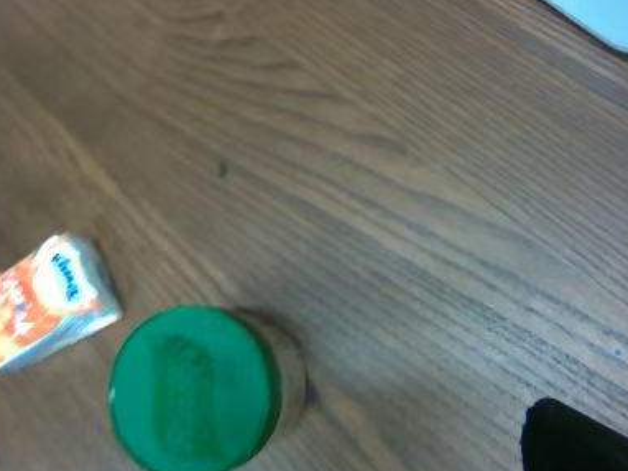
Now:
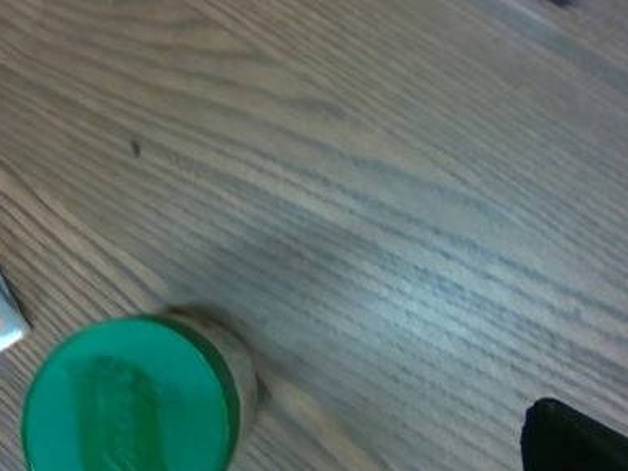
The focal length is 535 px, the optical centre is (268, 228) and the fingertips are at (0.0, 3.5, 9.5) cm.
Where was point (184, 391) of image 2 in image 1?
[237, 369]
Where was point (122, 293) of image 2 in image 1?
[200, 292]
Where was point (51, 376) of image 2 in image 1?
[135, 346]
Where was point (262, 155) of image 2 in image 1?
[330, 183]
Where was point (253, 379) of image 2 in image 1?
[303, 377]
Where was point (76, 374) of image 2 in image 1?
[154, 347]
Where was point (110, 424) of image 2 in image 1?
[177, 390]
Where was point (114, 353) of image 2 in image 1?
[185, 332]
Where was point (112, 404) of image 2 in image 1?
[179, 374]
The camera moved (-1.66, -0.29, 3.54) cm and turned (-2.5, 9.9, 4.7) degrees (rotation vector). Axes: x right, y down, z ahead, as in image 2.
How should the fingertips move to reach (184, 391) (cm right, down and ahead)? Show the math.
In image 1: (237, 369)
Lens distortion: small
Without the rotation = (237, 369) rotated by (2.5, -9.9, -4.7) degrees = (154, 353)
Disparity in y = 353 − 391 = -38 px
Pixels from centre = 353 − 228 = 125 px
Depth = (focal length × move down − pixels from centre × move ahead) / disparity = (535 × (-0.29) − 125 × 3.54) / (-38) = (-155.15 − 442.5) / (-38) = -597.65 / (-38) = 15.7 cm
Right of the camera = (x − centre x) × depth / focal length = (184 − 268) × 15.7 / 535 = -2.5 cm
Down from the camera = (y − centre y) × depth / focal length = (391 − 228) × 15.7 / 535 = 4.8 cm
Offset = (right, down, depth) − fingertips = (-2.5, 4.8, 15.7) − (0.0, 3.5, 9.5) = (-2.5, 1.3, 6.2) cm
Between the fingers? no
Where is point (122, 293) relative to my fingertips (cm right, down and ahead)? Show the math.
In image 1: (200, 292)
Lens distortion: small, but the parallax is too slight for a reliable depth
Depth by eye ≈ 25.3 cm
Right of the camera = (x − centre x) × depth / focal length = (122 − 268) × 25.3 / 535 = -6.9 cm
Down from the camera = (y − centre y) × depth / focal length = (293 − 228) × 25.3 / 535 = 3.1 cm
Offset = (right, down, depth) − fingertips = (-6.9, 3.1, 25.3) − (0.0, 3.5, 9.5) = (-6.9, -0.4, 15.8) cm
Between the fingers? no
